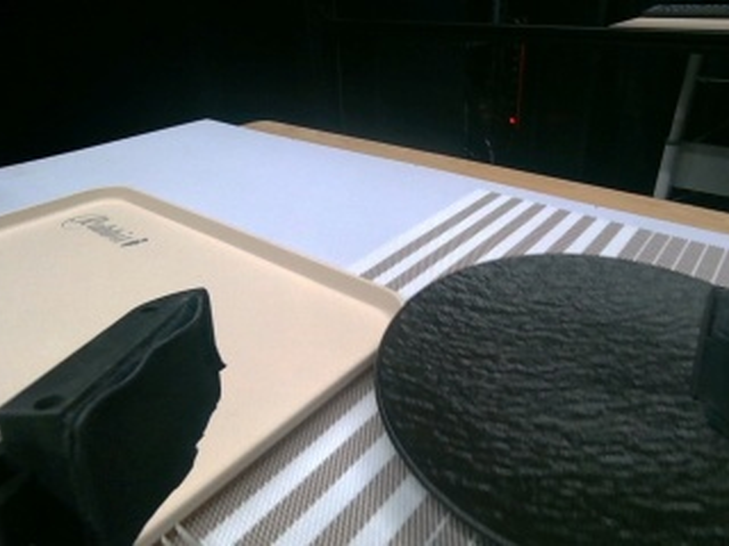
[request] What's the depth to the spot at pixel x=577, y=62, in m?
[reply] About 1.584 m.
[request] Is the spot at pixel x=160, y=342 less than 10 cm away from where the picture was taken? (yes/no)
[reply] Yes.
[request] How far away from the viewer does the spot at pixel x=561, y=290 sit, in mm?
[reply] About 288 mm.
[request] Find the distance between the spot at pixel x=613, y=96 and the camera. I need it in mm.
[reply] About 1541 mm.
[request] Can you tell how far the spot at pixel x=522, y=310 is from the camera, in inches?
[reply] About 11.0 in.
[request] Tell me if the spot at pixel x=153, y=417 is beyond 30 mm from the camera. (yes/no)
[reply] Yes.
